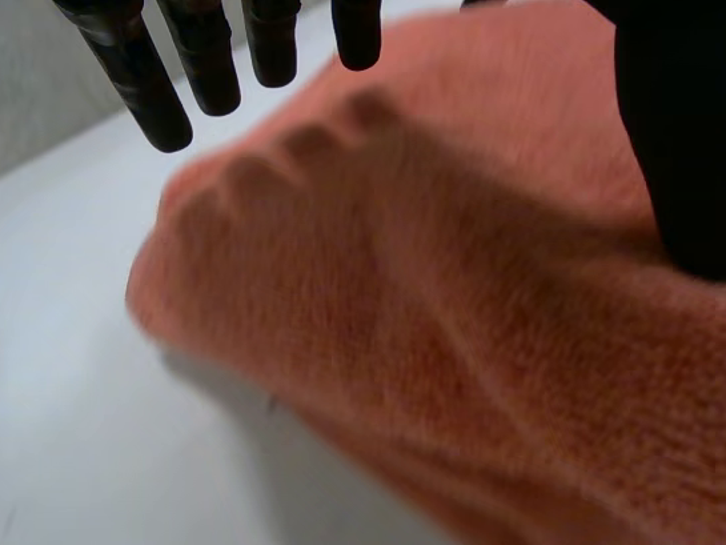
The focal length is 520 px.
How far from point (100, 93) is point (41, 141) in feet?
0.27

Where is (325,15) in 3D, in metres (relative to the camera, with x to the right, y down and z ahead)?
(-0.045, -0.311, 0.627)

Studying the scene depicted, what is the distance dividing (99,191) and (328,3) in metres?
0.45

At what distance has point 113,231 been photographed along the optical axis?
0.32 m

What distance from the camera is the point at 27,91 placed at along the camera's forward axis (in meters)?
0.55

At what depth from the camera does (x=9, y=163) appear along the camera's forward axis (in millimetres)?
566

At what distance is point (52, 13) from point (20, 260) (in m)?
0.35

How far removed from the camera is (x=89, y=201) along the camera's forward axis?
0.38 meters

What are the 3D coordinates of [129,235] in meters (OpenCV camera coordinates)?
(-0.135, -0.022, 0.306)

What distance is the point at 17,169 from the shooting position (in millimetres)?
560

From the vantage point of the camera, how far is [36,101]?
561mm

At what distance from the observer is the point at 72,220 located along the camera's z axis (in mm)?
359

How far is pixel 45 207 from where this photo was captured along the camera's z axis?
40.7cm

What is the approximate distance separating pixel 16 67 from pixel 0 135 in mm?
72
